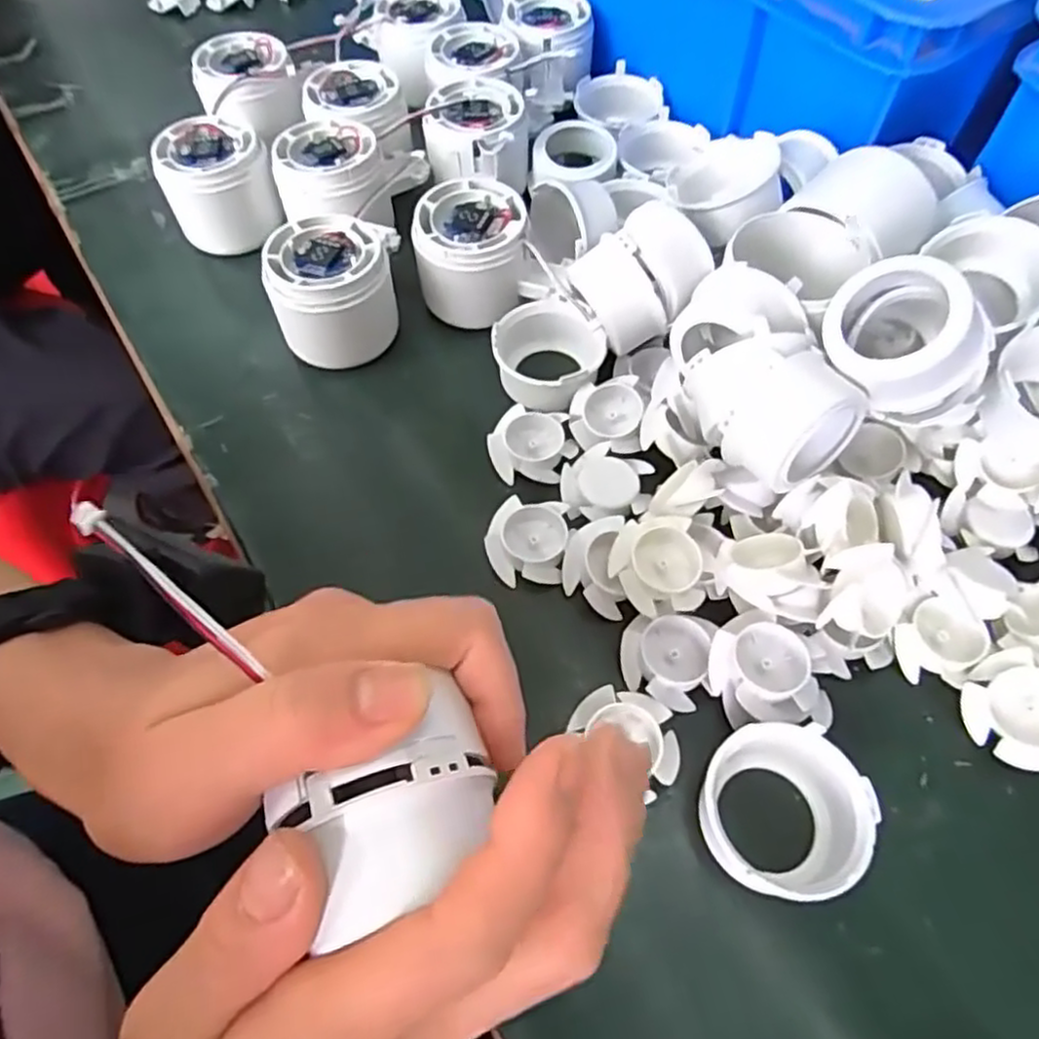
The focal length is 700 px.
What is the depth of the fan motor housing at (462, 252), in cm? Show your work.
Endpoints: (473, 175), (473, 330)
True size ≈ 8.0 cm
Apparent size = 330 − 175 = 155 px
Depth = focal length × true size / apparent size = 700 × 8.0 / 155 = 36.1 cm
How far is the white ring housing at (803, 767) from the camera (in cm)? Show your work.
Endpoints: (697, 812), (881, 812)
True size ≈ 6.3 cm
Apparent size = 881 − 697 = 184 px
Depth = focal length × true size / apparent size = 700 × 6.3 / 184 = 24.0 cm
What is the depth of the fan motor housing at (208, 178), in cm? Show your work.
Endpoints: (214, 116), (214, 256)
True size ≈ 7.9 cm
Apparent size = 256 − 116 = 140 px
Depth = focal length × true size / apparent size = 700 × 7.9 / 140 = 39.5 cm
